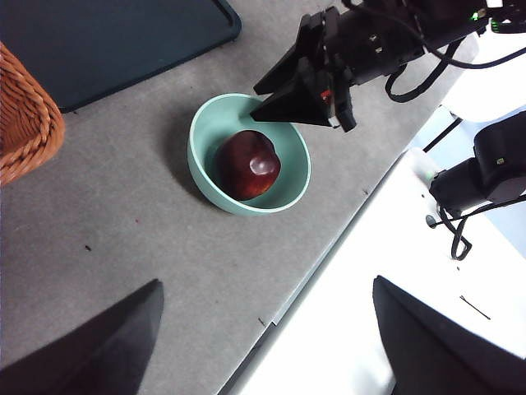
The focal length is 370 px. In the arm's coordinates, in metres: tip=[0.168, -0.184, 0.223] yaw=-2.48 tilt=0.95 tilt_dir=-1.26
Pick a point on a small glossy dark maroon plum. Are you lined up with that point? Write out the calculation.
Small glossy dark maroon plum: pixel (247, 160)
Where the gripper would land if it went straight down: (155, 358)
Offset right in the image ≈ 0.046 m
Offset up in the image ≈ 0.159 m
Image right, in the arm's axes = (cos(yaw), sin(yaw)) = (cos(-2.48), sin(-2.48)) = (-0.789, -0.614)
Image up, in the arm's axes = (-sin(yaw), cos(yaw)) = (0.614, -0.789)
Move = offset right * image right + offset up * image up = 0.046 * (-0.789, -0.614) + 0.159 * (0.614, -0.789) = (0.061, -0.154) m
New position = tip + move = (0.168, -0.184) + (0.061, -0.154) = (0.229, -0.338) m
Distance to move = sqrt(0.061^2 + (-0.154)^2) = 0.166 m
Lined up (within 0.02 m)? 0.166 >= 0.02, so no
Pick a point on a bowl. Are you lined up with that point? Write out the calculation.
Bowl: pixel (223, 115)
Where the gripper would land if it went straight down: (155, 358)
Offset right in the image ≈ 0.027 m
Offset up in the image ≈ 0.216 m
Image right, in the arm's axes = (cos(yaw), sin(yaw)) = (cos(-2.48), sin(-2.48)) = (-0.789, -0.614)
Image up, in the arm's axes = (-sin(yaw), cos(yaw)) = (0.614, -0.789)
Move = offset right * image right + offset up * image up = 0.027 * (-0.789, -0.614) + 0.216 * (0.614, -0.789) = (0.111, -0.187) m
New position = tip + move = (0.168, -0.184) + (0.111, -0.187) = (0.279, -0.371) m
Distance to move = sqrt(0.111^2 + (-0.187)^2) = 0.217 m
Lined up (within 0.02 m)? 0.217 >= 0.02, so no
